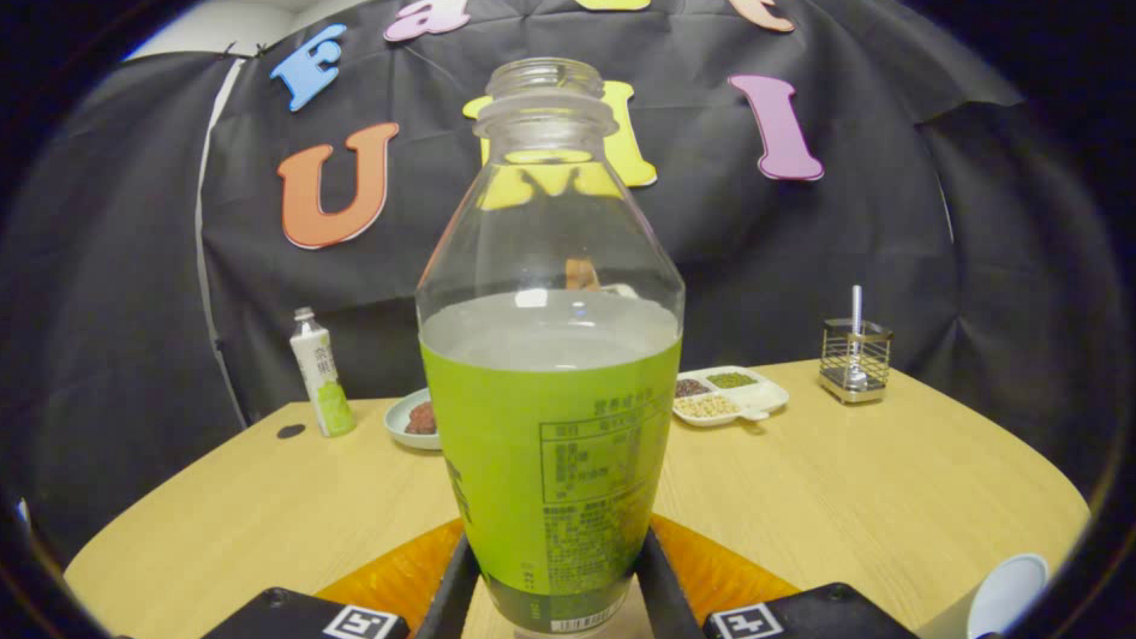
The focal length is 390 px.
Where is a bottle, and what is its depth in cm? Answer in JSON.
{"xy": [551, 348], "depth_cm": 7.5}
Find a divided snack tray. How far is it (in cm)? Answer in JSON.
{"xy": [754, 396], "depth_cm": 44.2}
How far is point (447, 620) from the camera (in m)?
0.082
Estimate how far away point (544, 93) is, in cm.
7.1
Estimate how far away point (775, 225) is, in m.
0.605
